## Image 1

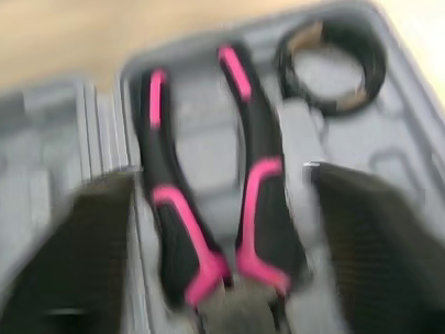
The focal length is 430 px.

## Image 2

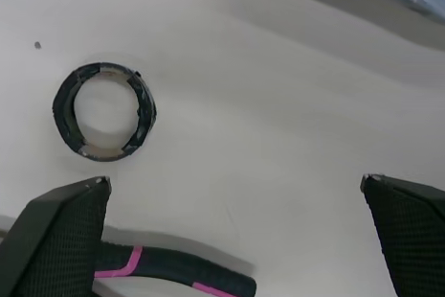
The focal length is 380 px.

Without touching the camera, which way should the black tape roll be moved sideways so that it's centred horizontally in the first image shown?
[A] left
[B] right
A
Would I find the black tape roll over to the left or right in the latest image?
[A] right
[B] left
B
